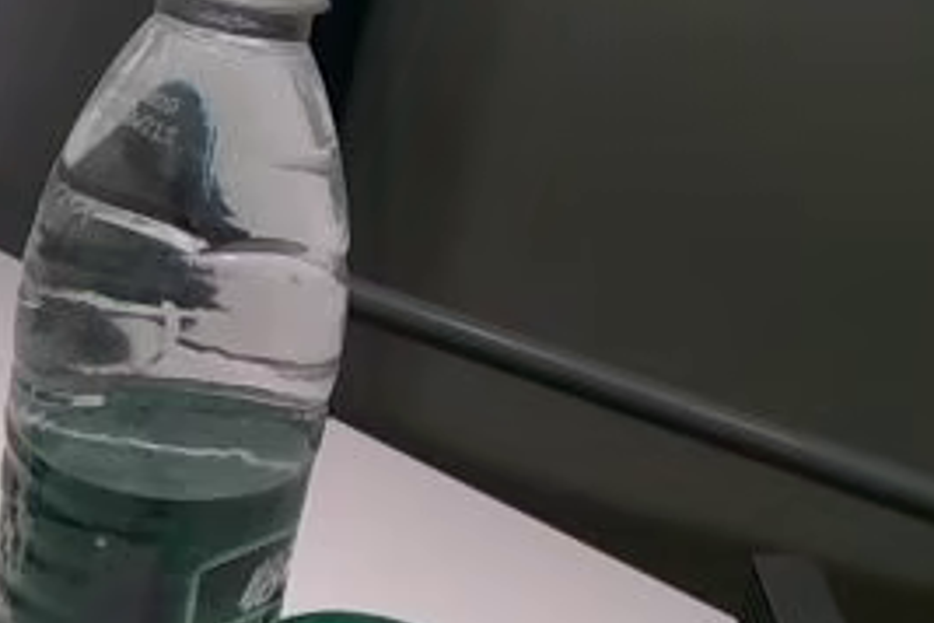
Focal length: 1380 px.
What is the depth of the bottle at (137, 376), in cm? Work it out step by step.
Actual size ~ 5.2 cm
Opposite edges: (14, 359), (325, 403)
Apparent size = sqrt((325 - 14)**2 + (403 - 359)**2) = 314 px
Depth = focal length * actual size / apparent size = 1380 * 5.2 / 314 = 22.9 cm
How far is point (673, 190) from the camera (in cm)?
74.8
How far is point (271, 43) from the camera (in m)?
0.211
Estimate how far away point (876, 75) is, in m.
0.678
